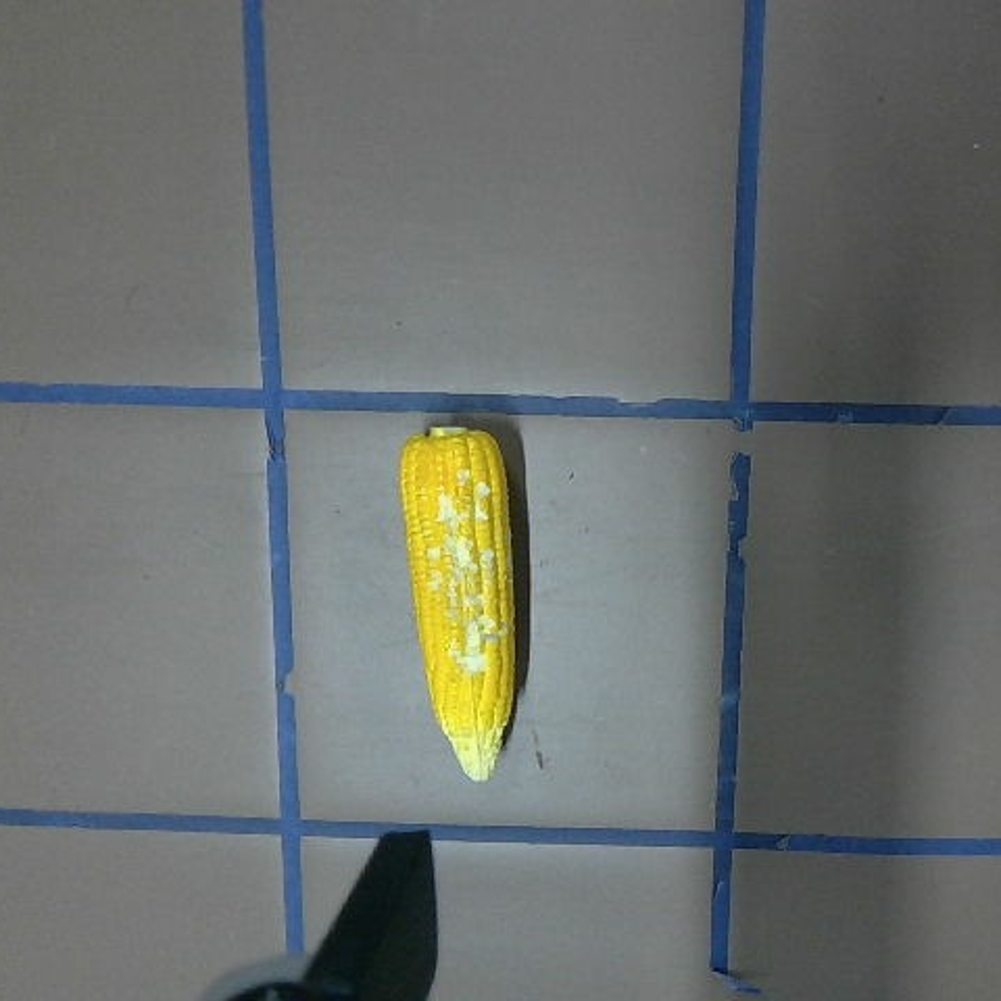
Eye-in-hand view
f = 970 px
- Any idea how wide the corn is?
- 46 mm
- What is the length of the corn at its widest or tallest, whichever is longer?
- 182 mm
